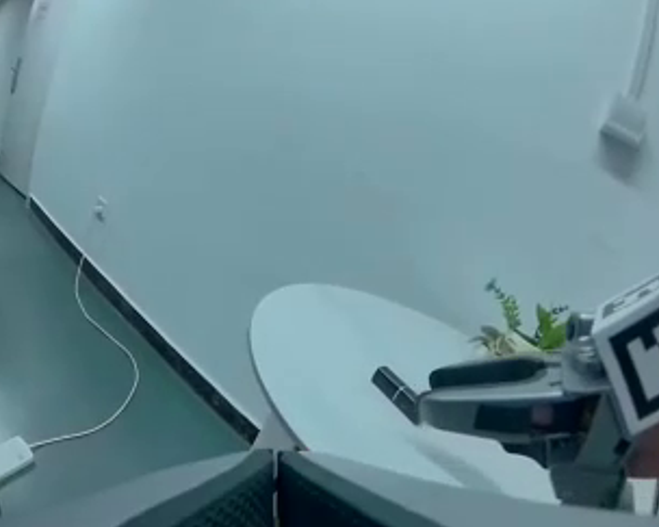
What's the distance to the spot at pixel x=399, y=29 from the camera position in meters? 0.791 metres
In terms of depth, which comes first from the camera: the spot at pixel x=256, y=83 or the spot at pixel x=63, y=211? The spot at pixel x=256, y=83
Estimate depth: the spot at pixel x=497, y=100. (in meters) 0.717 metres
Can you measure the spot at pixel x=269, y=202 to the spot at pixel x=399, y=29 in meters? 0.614 metres
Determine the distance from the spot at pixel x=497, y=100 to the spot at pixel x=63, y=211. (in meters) 2.206 metres
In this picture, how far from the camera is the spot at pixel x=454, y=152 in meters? 0.768 metres
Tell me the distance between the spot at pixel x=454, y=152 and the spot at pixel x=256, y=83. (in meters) 0.649 metres
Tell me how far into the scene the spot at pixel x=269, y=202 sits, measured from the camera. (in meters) 0.987 metres
